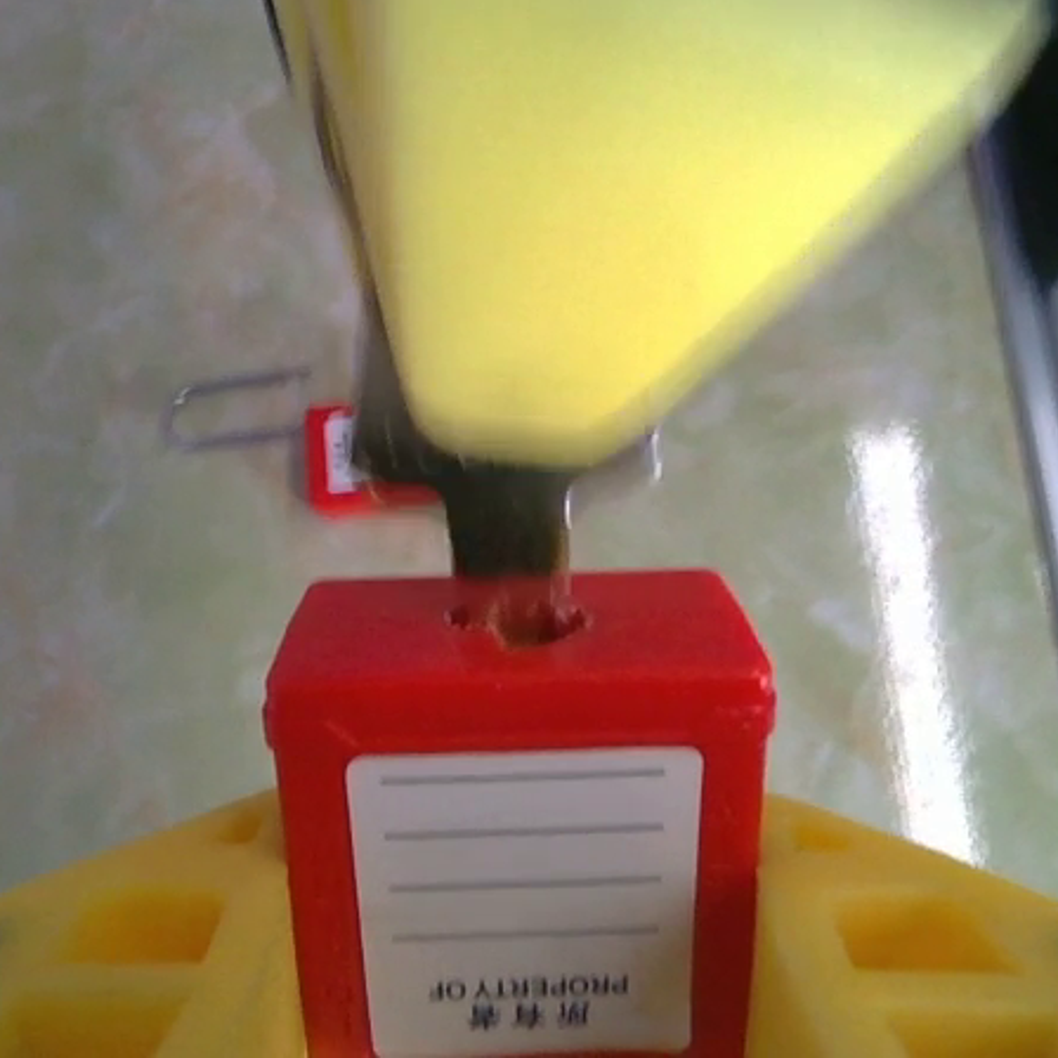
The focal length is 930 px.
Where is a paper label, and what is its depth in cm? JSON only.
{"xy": [525, 879], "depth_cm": 7.1}
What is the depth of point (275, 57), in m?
0.40
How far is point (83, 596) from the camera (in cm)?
33.6
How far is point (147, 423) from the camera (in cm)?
35.4
